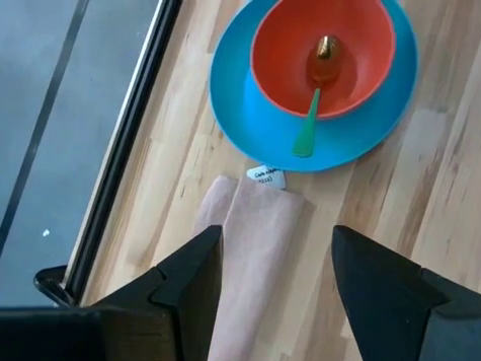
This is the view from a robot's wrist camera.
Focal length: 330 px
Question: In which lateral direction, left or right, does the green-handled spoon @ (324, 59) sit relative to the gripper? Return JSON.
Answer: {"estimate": "right"}

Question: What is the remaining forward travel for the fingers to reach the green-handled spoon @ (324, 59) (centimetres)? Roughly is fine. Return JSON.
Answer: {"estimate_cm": 32}

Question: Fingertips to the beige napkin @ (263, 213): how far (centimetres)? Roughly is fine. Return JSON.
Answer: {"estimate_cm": 30}

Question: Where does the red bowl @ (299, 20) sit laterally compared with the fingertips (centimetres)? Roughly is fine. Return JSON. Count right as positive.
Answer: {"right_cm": 4}

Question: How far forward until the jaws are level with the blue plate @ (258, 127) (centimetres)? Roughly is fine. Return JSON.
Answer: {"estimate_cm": 33}

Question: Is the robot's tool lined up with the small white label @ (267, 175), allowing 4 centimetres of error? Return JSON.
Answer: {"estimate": false}

